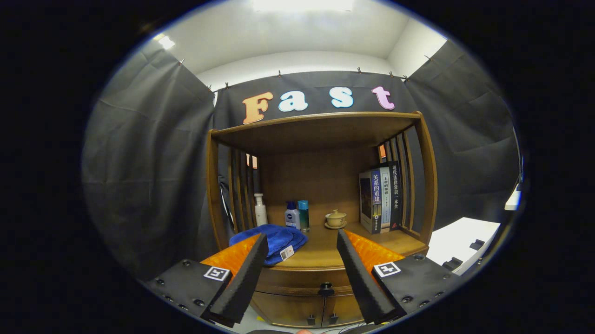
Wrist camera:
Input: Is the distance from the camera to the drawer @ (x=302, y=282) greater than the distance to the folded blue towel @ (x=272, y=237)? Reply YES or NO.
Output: NO
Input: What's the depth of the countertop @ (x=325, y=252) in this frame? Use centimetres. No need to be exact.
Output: Maybe 37 cm.
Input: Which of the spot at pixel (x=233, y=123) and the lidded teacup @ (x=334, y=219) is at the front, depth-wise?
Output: That's the lidded teacup @ (x=334, y=219).
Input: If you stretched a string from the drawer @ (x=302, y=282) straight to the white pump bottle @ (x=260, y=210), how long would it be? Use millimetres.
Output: It comes to 371 mm.
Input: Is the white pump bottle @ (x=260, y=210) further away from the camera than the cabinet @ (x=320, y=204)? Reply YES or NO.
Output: NO
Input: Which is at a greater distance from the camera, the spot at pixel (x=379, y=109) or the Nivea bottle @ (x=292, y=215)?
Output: The spot at pixel (x=379, y=109) is the farther one.
